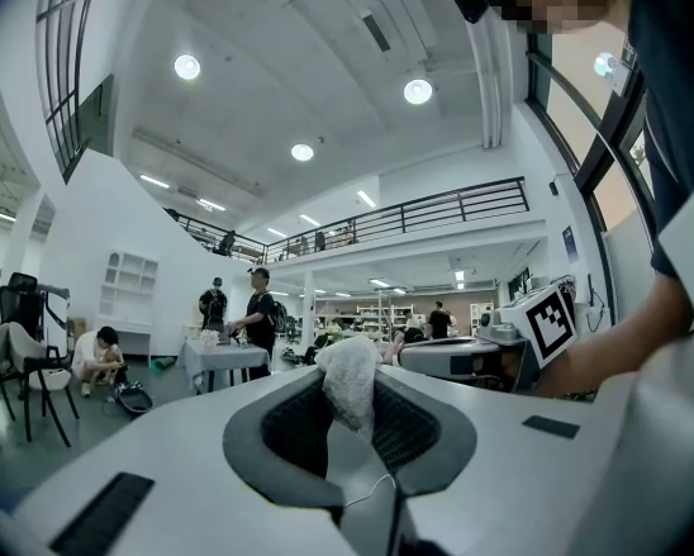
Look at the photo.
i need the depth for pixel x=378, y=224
That's 558.9 cm.
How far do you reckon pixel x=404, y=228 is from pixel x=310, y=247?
Close to 364.5 cm.
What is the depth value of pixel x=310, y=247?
Maybe 717.8 cm.
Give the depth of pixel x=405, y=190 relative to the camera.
Roughly 543.3 cm.
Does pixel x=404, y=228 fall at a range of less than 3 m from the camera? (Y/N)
N
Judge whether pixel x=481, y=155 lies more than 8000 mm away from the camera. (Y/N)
N
